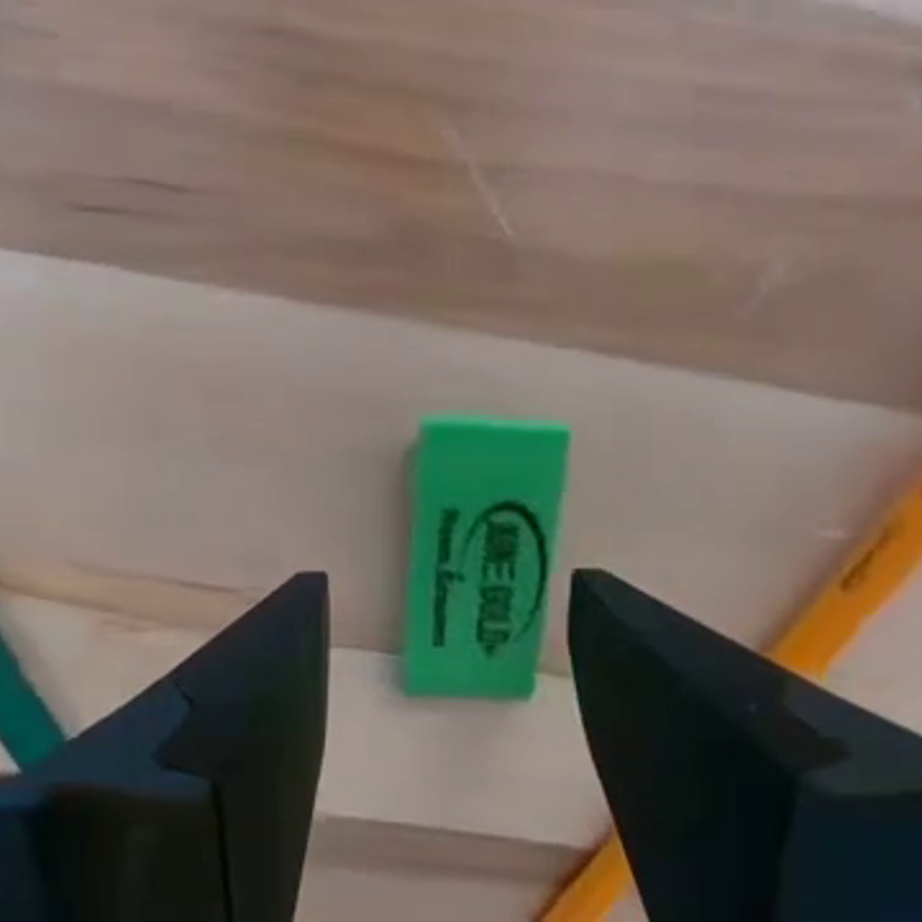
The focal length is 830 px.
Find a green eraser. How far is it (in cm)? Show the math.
Pixel: (482, 557)
Opposite edges: (405, 554), (553, 563)
Size in pixels = sqrt((553 - 405)**2 + (563 - 554)**2) = 148 px
True size ~ 2.1 cm
Distance = focal length * true size / size in pixels = 830 * 2.1 / 148 = 11.8 cm
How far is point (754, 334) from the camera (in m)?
0.11
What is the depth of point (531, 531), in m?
0.11
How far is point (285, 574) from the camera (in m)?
0.12
